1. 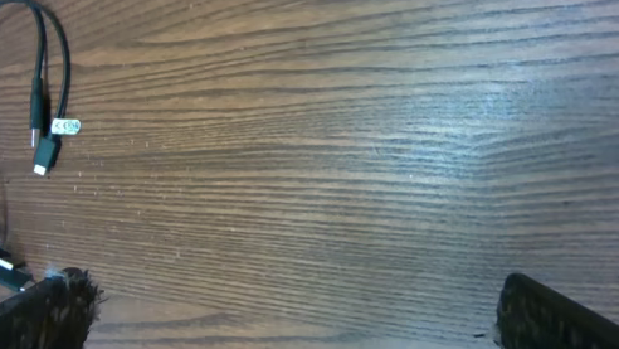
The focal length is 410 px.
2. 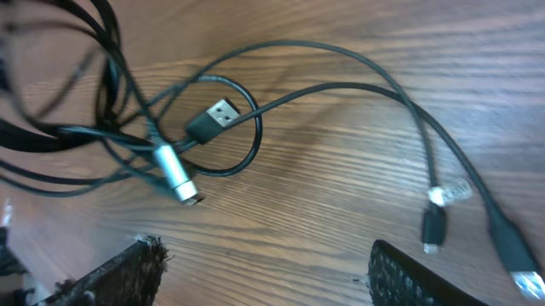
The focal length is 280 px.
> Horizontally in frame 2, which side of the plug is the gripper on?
left
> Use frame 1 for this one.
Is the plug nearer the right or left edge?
left
